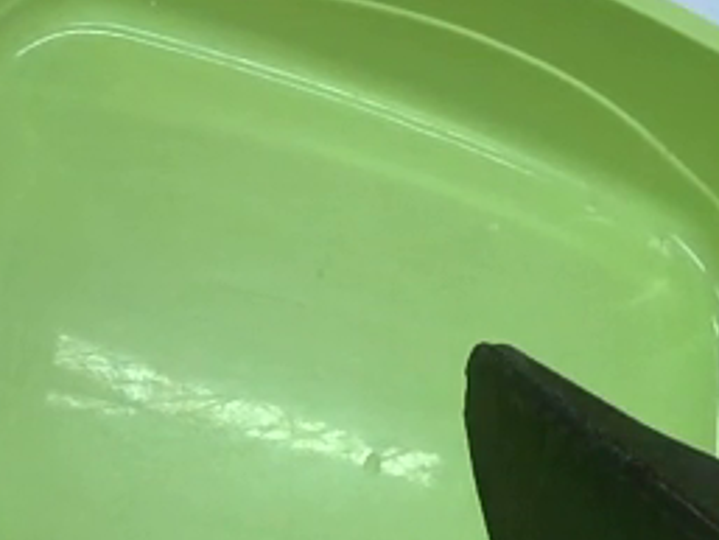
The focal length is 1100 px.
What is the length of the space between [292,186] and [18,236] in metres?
0.091

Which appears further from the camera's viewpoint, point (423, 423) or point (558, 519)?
point (423, 423)

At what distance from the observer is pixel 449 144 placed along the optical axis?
38.3 centimetres

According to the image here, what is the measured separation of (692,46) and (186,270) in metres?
0.166

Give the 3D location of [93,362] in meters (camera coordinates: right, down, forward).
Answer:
(-0.075, 0.026, 0.305)

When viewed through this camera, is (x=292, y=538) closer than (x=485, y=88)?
Yes

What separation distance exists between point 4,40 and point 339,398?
0.149 m

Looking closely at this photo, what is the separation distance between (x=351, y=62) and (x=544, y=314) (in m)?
0.115

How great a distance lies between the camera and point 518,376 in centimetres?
13.3

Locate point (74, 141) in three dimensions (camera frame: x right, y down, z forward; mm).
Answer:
(-82, -37, 308)

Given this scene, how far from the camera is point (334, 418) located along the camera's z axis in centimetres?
34.7

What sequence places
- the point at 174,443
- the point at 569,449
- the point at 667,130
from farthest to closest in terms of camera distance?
the point at 667,130
the point at 174,443
the point at 569,449

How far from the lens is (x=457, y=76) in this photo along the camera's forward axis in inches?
14.20

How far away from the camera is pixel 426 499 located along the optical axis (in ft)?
1.188

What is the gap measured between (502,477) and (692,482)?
1.55 inches

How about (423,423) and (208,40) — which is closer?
(208,40)

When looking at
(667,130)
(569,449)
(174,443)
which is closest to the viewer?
(569,449)

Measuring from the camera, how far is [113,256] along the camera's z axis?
0.312 metres

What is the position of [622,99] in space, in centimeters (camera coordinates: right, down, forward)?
(8.5, -5.6, 37.5)

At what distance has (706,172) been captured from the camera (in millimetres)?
408

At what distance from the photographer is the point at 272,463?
0.333m

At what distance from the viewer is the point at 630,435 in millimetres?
114

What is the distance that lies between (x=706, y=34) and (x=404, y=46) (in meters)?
0.090
